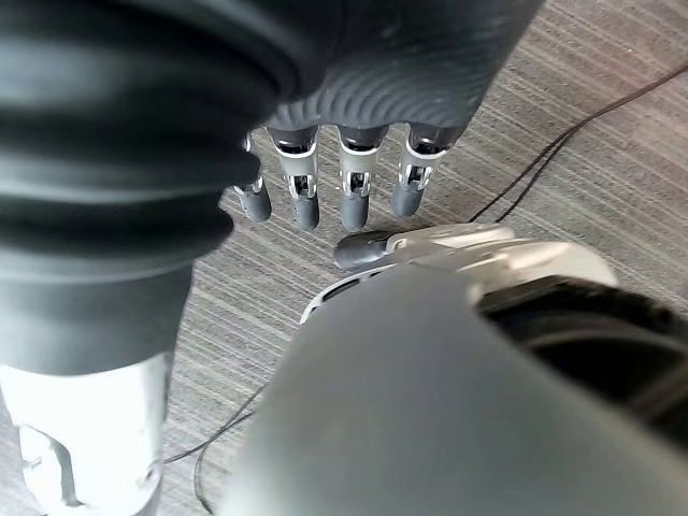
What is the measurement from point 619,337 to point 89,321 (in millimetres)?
149

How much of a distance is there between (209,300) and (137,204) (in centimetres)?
64.5

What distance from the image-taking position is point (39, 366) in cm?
7.6

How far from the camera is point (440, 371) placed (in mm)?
110

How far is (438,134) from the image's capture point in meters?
0.130

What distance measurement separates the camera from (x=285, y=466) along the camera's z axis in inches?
4.11

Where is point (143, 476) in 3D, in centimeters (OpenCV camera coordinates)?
(-5.9, 6.5, 10.9)

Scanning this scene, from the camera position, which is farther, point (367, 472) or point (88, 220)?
point (367, 472)

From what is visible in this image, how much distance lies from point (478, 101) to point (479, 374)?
0.084 m

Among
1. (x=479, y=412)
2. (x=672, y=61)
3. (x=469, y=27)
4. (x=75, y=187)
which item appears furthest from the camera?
(x=672, y=61)

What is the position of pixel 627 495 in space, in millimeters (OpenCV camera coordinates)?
(64, 47, 71)

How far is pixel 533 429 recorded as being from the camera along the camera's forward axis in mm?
88

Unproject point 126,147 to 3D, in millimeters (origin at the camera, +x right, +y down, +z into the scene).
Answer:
(-27, -17, 46)

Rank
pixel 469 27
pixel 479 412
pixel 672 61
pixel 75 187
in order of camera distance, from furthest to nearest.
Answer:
pixel 672 61 > pixel 479 412 > pixel 469 27 > pixel 75 187

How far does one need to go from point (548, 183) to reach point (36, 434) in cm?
75.9

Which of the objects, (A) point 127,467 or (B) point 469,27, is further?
(A) point 127,467

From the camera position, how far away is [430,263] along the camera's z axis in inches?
7.92

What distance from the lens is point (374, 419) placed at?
103 millimetres

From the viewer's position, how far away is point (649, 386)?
9.2cm

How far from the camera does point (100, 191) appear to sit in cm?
4.8

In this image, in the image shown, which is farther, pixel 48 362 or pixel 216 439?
pixel 216 439

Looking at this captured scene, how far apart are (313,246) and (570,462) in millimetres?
573
